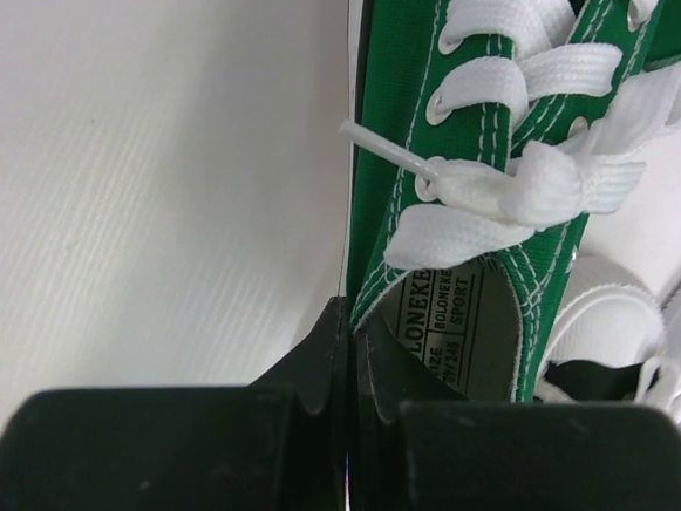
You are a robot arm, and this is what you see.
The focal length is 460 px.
Which of these two is further from the camera: point (x=587, y=131), point (x=150, y=265)? Answer in a sentence.
=> Point (x=150, y=265) is deeper.
Looking from the camera, how much further away is point (x=660, y=161) than point (x=580, y=140)? Use inches. Tell me briefly.
=> Around 6.0 inches deeper.
From where this photo was taken, how far away is point (x=196, y=94)? Use inches. Answer in a sentence.
=> It's 7.8 inches away.
